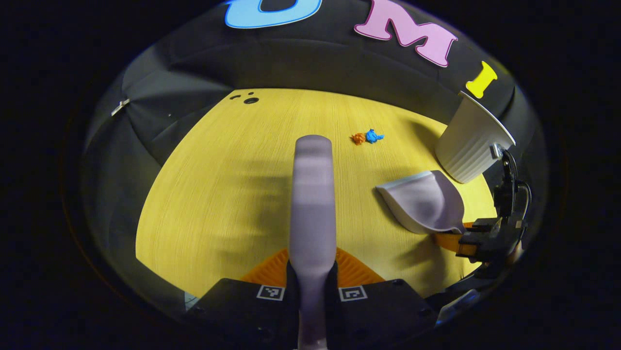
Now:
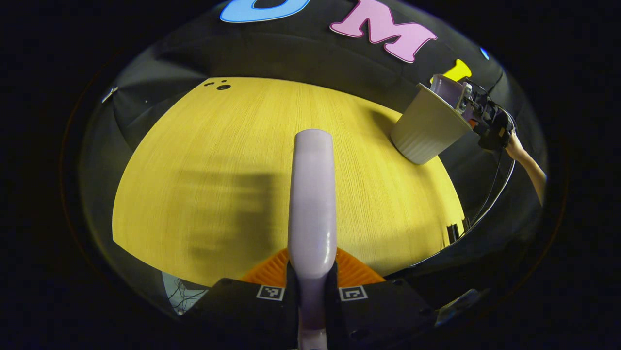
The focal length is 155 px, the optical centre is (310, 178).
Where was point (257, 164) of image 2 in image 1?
hidden
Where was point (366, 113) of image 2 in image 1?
[407, 126]
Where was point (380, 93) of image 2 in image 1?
[416, 103]
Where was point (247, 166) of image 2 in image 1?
hidden
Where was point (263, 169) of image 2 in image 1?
hidden
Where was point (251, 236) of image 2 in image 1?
hidden
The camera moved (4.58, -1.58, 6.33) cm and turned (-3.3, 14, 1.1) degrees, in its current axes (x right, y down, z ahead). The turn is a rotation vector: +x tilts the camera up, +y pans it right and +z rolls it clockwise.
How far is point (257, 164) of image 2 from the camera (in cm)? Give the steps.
Match in image 1: hidden, so can't triangulate
Depth ≈ 28.0 cm
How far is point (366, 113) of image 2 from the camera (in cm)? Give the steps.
Match in image 1: (407, 126)
Lens distortion: too large to triangulate
Depth ≈ 50.4 cm
